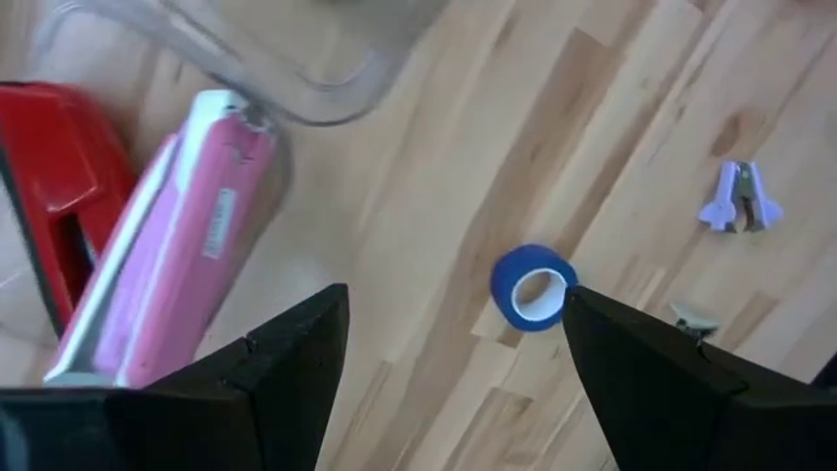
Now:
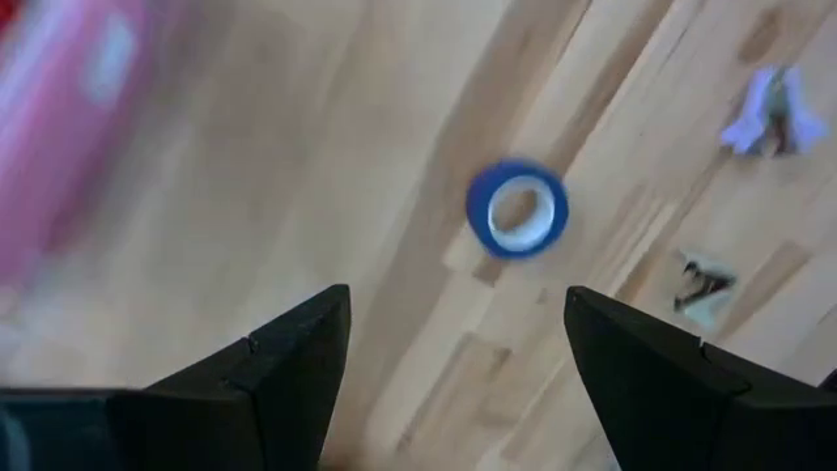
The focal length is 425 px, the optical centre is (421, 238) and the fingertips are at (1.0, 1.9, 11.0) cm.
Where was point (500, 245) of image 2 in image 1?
[520, 316]
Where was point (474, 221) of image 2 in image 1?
[497, 297]
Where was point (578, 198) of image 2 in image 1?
[584, 270]
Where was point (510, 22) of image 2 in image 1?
[525, 137]
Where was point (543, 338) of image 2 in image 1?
[557, 383]
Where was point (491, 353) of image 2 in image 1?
[513, 403]
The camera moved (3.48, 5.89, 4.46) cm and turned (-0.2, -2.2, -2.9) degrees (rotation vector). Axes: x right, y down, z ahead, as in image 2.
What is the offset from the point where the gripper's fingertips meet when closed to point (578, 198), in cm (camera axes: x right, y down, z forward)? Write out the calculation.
Same point in image 1: (584, 270)
Lens distortion: small
Without the rotation = (584, 270) rotated by (0.2, 2.2, 2.9) degrees = (601, 278)
Parallax in y = 278 - 198 = 80 px
Pixels from centre = 278 - 238 = 40 px
Depth = (focal length * move down - pixels from centre * move ahead) / parallax = (425 * 5.89 - 40 * 4.46) / 80 = (2503.25 - 178.4) / 80 = 2324.85 / 80 = 29.1 cm
Right of the camera = (x - centre x) * depth / focal length = (578 - 421) * 29.1 / 425 = 10.7 cm
Down from the camera = (y - centre y) * depth / focal length = (198 - 238) * 29.1 / 425 = -2.7 cm
Offset = (right, down, depth) - fingertips = (10.7, -2.7, 29.1) - (1.0, 1.9, 11.0) = (9.7, -4.6, 18.1) cm
Between the fingers? no
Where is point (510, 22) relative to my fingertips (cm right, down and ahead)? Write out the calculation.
Same point in image 1: (525, 137)
Lens distortion: small
Without the rotation = (525, 137) rotated by (0.2, 2.2, 2.9) degrees = (548, 140)
Parallax in y = 140 - 22 = 118 px
Pixels from centre = 140 - 238 = -98 px
Depth = (focal length * move down - pixels from centre * move ahead) / parallax = (425 * 5.89 - (-98) * 4.46) / 118 = (2503.25 - (-437.08)) / 118 = 2940.33 / 118 = 24.9 cm
Right of the camera ~ 5.3 cm
Down from the camera ~ -12.8 cm
Offset = (right, down, depth) - fingertips = (5.3, -12.8, 24.9) - (1.0, 1.9, 11.0) = (4.3, -14.7, 13.9) cm
Between the fingers? no
